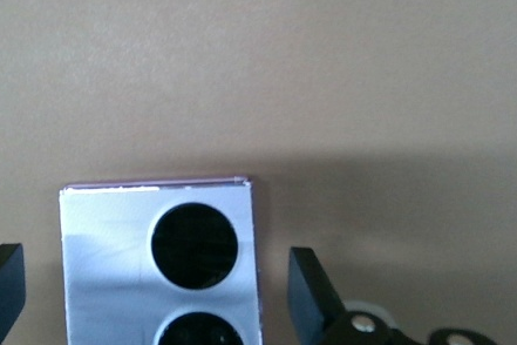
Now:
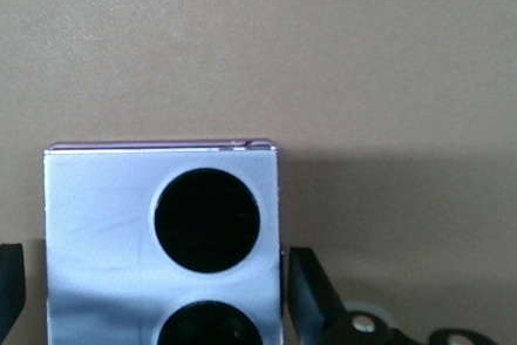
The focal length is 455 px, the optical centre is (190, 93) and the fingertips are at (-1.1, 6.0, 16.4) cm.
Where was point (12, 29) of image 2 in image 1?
[27, 86]
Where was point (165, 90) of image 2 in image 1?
[159, 134]
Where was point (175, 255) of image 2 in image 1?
[169, 275]
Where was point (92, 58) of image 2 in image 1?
[96, 109]
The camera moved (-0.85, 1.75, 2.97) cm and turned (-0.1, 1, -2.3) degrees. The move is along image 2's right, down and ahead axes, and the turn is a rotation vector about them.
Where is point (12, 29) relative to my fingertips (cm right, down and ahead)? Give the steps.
Match in image 1: (27, 86)
Lens distortion: small
Corrected for the turn = (27, 86) rotated by (0.1, -1, 2.3) degrees = (18, 78)
Disparity in y = 78 − 29 = 49 px
Pixels from centre = 78 − 93 = -15 px
Depth = (focal length × move down − pixels from centre × move ahead) / disparity = (455 × 1.75 − (-15) × 2.97) / 49 = (796.25 − (-44.55)) / 49 = 840.8 / 49 = 17.2 cm
Right of the camera = (x − centre x) × depth / focal length = (12 − 190) × 17.2 / 455 = -6.7 cm
Down from the camera = (y − centre y) × depth / focal length = (29 − 93) × 17.2 / 455 = -2.4 cm
Offset = (right, down, depth) − fingertips = (-6.7, -2.4, 17.2) − (-1.1, 6.0, 16.4) = (-5.6, -8.4, 0.8) cm
Would the fingertips close on that exact spot? no
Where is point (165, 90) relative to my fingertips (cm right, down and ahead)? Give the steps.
Match in image 1: (159, 134)
Lens distortion: small
Corrected for the turn = (159, 134) rotated by (0.1, -1, 2.3) degrees = (149, 132)
Disparity in y = 132 − 90 = 42 px
Pixels from centre = 132 − 93 = 39 px
Depth = (focal length × move down − pixels from centre × move ahead) / disparity = (455 × 1.75 − 39 × 2.97) / 42 = (796.25 − 115.83) / 42 = 680.42 / 42 = 16.2 cm
Right of the camera = (x − centre x) × depth / focal length = (165 − 190) × 16.2 / 455 = -0.9 cm
Down from the camera = (y − centre y) × depth / focal length = (90 − 93) × 16.2 / 455 = -0.1 cm
Offset = (right, down, depth) − fingertips = (-0.9, -0.1, 16.2) − (-1.1, 6.0, 16.4) = (0.2, -6.1, -0.2) cm
Would the fingertips close on that exact spot? no
